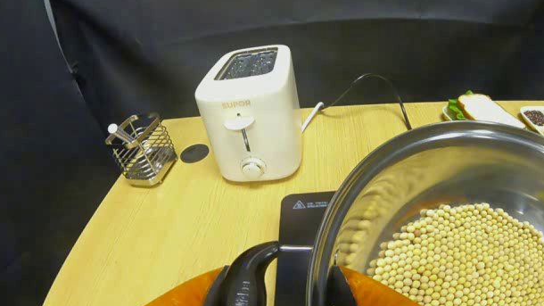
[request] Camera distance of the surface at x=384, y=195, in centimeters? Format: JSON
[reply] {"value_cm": 17.4}
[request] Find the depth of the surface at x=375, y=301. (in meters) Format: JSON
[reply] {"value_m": 0.092}
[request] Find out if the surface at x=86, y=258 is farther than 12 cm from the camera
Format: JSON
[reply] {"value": true}
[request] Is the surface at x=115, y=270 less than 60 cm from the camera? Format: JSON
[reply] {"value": true}
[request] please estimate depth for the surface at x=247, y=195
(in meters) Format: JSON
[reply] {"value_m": 0.369}
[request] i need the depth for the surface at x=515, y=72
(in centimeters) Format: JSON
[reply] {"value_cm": 51.4}
